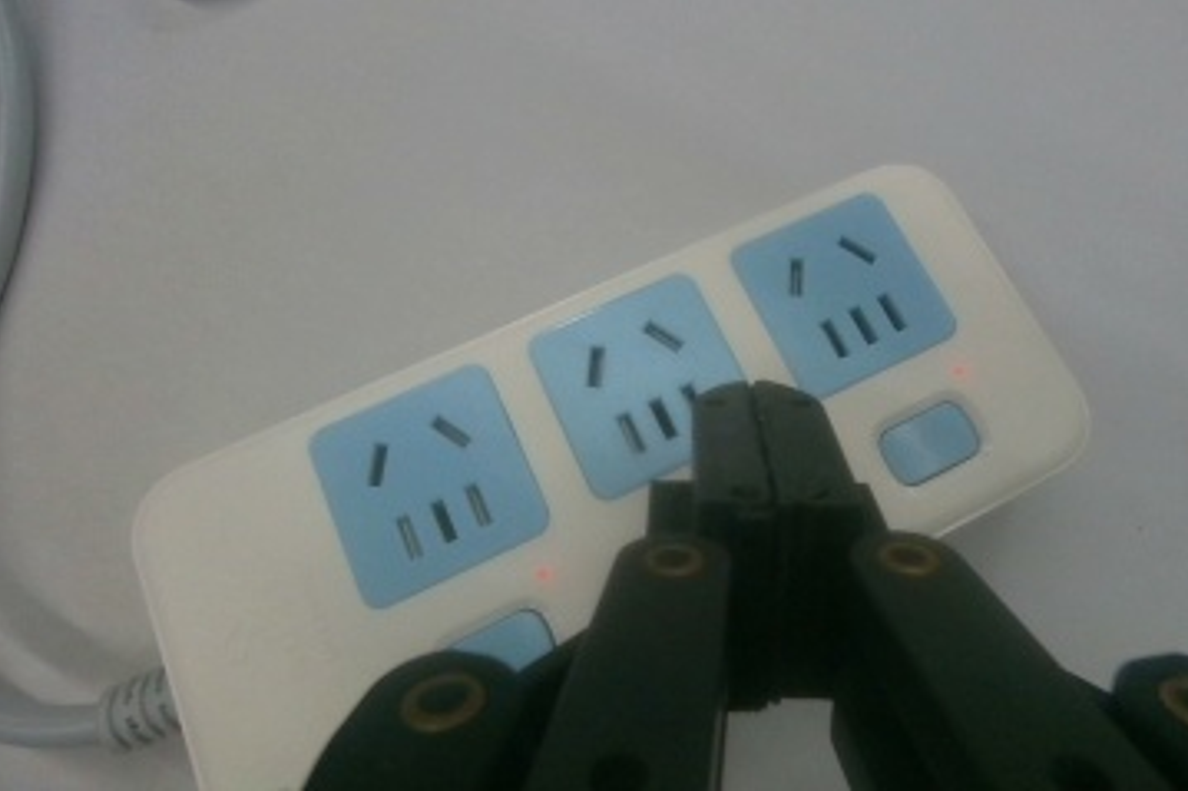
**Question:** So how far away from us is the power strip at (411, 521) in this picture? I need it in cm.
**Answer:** 12.4 cm, roughly.

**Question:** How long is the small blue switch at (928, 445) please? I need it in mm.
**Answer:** My estimate is 18 mm.

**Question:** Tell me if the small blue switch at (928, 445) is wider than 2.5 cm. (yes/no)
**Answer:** No.

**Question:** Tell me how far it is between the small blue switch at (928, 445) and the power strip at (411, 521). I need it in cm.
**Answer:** It comes to 9.2 cm.

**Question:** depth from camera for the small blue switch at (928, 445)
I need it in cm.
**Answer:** The camera is 13.0 cm from the small blue switch at (928, 445).

